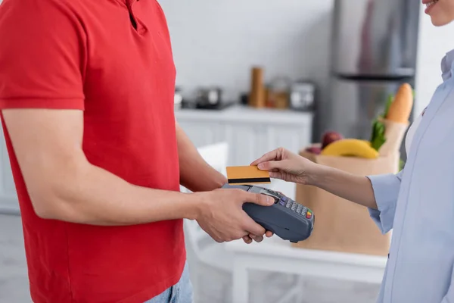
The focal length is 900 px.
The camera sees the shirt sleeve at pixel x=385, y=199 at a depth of 209cm.
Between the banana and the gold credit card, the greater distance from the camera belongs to the banana.
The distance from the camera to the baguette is 245cm.
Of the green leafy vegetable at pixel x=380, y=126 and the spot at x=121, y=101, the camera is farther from the green leafy vegetable at pixel x=380, y=126.
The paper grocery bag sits 237cm from the camera.
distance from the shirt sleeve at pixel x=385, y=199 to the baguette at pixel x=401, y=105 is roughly 44cm
